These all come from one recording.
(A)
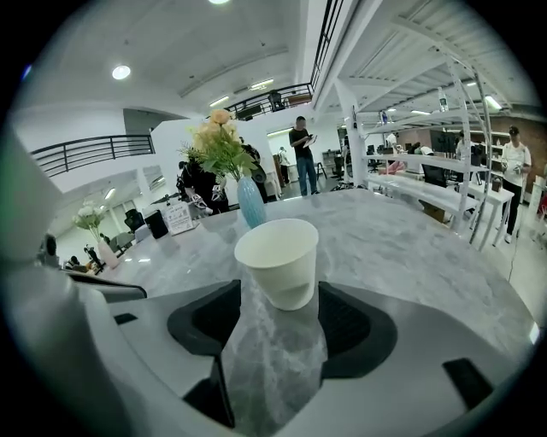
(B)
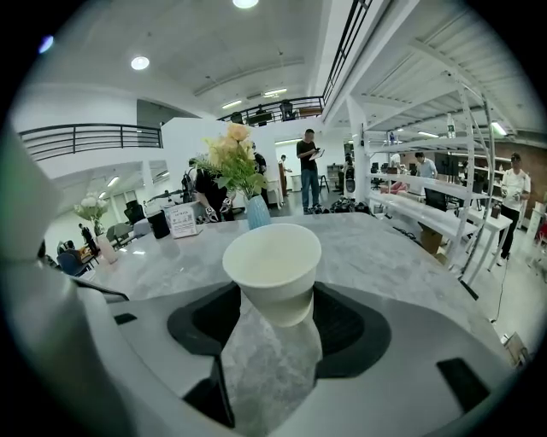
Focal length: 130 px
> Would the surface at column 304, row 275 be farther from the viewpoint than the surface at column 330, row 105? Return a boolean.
false
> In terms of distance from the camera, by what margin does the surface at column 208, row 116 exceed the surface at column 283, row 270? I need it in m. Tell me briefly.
Approximately 4.75 m.
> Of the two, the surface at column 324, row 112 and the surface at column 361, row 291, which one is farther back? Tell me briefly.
The surface at column 324, row 112 is farther.
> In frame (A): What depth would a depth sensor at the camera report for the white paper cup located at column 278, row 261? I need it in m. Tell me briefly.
The depth is 0.09 m.
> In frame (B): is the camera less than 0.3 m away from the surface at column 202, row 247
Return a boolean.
false
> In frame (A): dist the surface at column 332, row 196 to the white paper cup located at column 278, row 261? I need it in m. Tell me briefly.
Looks like 0.37 m.
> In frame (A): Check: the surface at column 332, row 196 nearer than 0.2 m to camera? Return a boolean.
false
